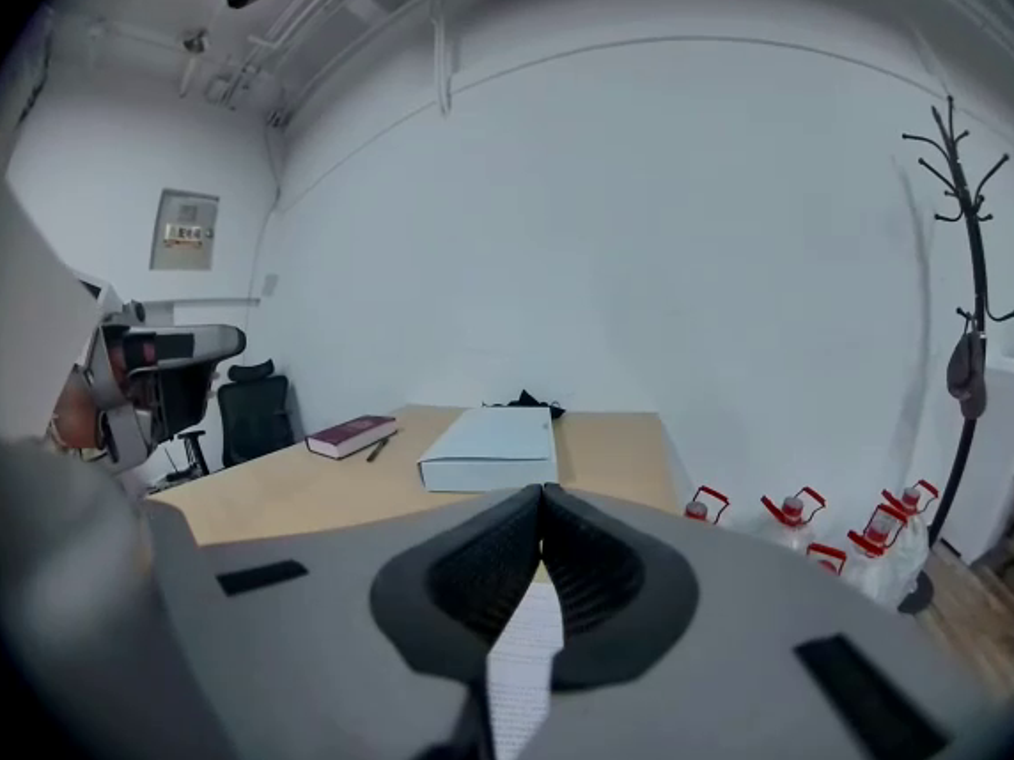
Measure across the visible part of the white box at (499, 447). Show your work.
Actual size ≈ 23.8 cm
Opposite edges: (423, 455), (553, 442)
Size in the image = √((553 - 423)² + (455 - 442)²) = 131 px
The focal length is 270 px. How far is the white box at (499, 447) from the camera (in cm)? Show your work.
Distance from the camera = focal length × actual size / size in the image = 270 × 23.8 / 131 = 49.1 cm
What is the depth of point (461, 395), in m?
0.985
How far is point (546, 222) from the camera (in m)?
0.809
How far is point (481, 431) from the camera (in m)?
0.546
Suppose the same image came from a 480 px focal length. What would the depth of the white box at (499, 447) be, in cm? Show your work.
Distance from the camera = focal length × actual size / size in the image = 480 × 23.8 / 131 = 87.2 cm
